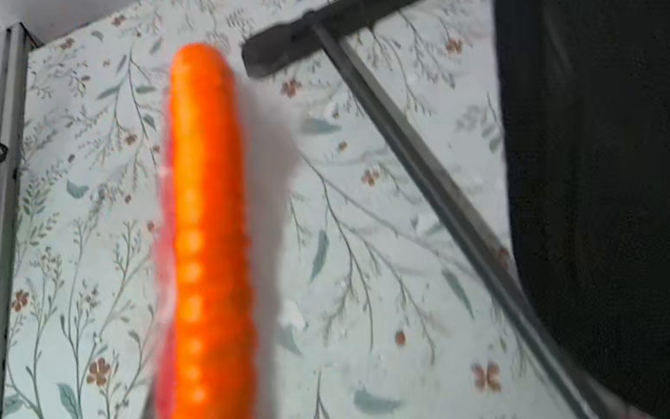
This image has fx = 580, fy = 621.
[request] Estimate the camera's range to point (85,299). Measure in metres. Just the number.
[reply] 0.387
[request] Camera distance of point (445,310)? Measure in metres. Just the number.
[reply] 0.341
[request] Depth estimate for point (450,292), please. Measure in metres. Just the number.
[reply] 0.347
